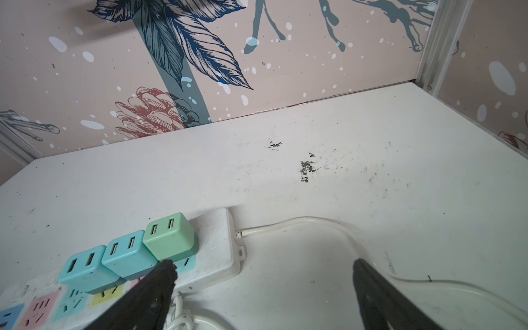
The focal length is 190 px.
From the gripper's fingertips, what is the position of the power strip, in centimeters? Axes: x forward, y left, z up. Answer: (11.4, 23.0, -10.3)
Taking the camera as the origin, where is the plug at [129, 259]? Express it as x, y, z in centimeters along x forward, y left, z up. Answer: (18.7, 13.6, -9.2)
